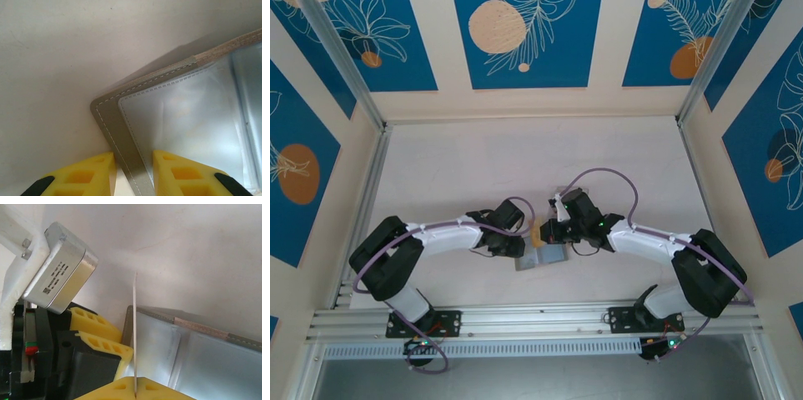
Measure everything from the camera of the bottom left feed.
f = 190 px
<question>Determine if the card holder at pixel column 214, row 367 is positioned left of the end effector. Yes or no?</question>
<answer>no</answer>
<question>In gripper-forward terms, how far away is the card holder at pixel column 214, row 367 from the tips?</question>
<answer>4.2 centimetres</answer>
